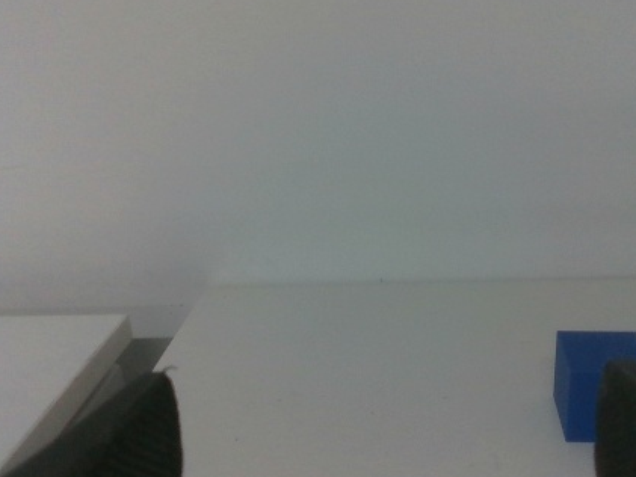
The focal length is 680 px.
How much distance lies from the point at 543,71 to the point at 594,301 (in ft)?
0.658

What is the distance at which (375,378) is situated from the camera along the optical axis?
19.42 inches

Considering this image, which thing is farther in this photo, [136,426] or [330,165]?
[330,165]

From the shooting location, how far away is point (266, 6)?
1.862 ft

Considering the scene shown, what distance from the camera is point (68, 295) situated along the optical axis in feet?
2.270

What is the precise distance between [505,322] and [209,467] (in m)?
0.268

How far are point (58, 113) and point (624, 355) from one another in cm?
50.1

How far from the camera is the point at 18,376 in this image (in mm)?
539

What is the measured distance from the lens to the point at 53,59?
605 millimetres

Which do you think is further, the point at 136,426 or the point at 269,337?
the point at 269,337

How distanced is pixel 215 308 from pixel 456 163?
253mm

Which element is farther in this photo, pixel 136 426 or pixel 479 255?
pixel 479 255

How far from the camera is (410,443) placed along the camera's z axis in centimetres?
42.3

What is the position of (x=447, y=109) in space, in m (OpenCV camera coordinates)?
(0.111, -0.111, 0.579)

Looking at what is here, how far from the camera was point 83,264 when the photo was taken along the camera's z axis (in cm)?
67.8

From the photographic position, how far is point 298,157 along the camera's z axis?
0.611 m

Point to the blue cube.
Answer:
[594,384]

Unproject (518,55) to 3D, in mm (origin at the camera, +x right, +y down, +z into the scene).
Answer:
(166, -152, 557)
